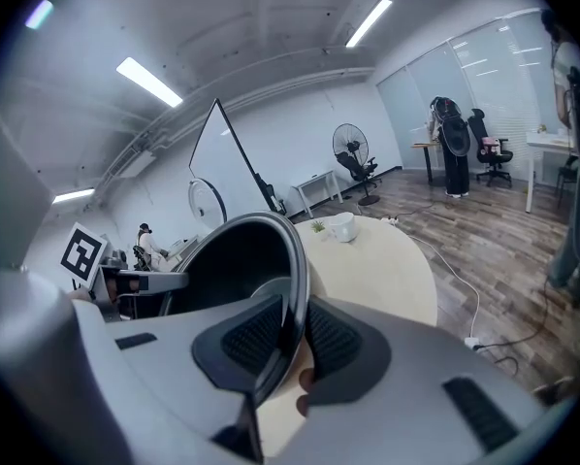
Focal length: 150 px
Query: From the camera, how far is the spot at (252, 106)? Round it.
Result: around 8 ft
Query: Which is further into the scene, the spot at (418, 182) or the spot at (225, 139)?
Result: the spot at (418, 182)
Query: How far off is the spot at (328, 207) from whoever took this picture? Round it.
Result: around 10 ft
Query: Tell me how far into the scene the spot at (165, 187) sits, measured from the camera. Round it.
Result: around 9 ft
